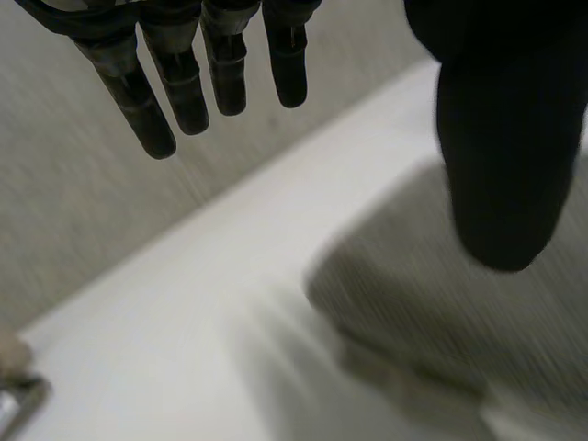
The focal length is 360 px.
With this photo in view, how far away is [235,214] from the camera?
23.14 inches

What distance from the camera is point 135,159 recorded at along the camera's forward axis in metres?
0.646

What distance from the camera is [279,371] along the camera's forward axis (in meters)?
0.264

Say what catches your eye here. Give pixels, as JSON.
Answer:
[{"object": "towel", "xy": [514, 331]}]

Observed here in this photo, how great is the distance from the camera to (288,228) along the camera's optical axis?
0.444 meters

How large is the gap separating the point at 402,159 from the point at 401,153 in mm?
19

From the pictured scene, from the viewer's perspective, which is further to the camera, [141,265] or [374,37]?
[374,37]

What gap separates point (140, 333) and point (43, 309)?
1.161 feet

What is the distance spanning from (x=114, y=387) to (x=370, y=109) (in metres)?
0.657

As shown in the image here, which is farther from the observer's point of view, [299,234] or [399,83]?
[399,83]

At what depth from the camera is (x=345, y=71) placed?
79.8 centimetres

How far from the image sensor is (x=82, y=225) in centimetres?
62.8

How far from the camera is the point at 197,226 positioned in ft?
2.105

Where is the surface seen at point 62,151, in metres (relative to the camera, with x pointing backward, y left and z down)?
(-0.593, 0.386, -0.120)

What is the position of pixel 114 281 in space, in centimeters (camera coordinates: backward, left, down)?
(-60.7, 30.5, 9.8)

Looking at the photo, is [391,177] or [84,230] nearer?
[391,177]

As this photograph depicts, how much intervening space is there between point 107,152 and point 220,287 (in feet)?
1.252

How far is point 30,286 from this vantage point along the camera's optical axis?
24.08 inches
